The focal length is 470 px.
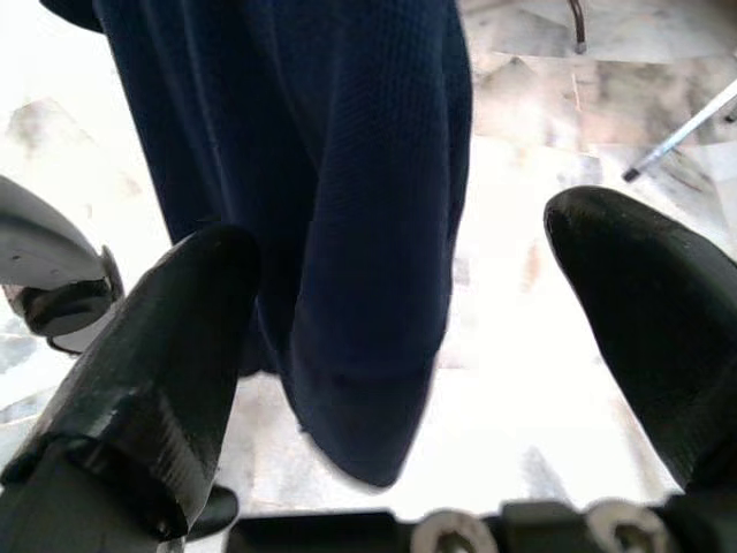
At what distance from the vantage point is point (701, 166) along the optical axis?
1181 millimetres

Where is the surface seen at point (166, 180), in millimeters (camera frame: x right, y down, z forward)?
(-53, -24, 122)

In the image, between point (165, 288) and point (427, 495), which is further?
point (427, 495)

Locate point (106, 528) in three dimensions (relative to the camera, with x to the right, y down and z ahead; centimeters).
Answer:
(-3.4, 3.3, 6.0)

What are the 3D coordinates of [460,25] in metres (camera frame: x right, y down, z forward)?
(0.014, -0.037, 0.070)

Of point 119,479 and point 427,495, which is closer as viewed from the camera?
point 119,479

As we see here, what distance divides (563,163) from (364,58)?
3.883 feet

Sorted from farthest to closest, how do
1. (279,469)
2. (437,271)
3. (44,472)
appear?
(279,469) > (437,271) > (44,472)

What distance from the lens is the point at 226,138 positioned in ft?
0.29

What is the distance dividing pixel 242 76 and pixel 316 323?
46mm

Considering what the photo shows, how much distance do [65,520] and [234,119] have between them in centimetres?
6.6

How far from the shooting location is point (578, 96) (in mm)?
1228

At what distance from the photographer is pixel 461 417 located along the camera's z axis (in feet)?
2.73

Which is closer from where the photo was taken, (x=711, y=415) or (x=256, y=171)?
(x=711, y=415)

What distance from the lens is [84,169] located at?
947mm

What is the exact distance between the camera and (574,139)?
115.8 centimetres

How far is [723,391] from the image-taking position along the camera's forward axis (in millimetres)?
60

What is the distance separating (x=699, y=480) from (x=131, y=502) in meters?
0.08

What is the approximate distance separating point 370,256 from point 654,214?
51 mm

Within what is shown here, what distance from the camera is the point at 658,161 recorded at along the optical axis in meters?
1.17

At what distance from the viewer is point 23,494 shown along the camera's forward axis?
5.3cm

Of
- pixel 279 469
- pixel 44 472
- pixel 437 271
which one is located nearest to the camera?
pixel 44 472

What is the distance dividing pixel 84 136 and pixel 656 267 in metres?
1.15
